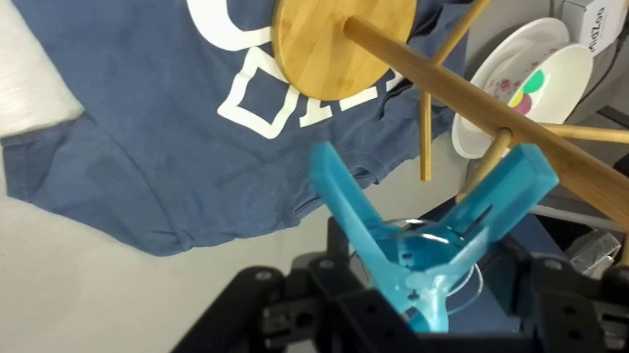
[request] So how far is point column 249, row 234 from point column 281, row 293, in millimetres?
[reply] Roughly 432 millimetres.
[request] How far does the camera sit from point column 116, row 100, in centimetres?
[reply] It's roughly 35.8 centimetres from the lens.
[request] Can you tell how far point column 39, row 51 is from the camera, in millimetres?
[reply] Approximately 314 millimetres.
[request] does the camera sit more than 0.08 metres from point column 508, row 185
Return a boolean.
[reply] True
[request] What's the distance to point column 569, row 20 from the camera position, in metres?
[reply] Point column 569, row 20 sits about 0.599 metres away.
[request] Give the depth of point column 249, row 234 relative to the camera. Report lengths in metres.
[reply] 0.540 metres from the camera.
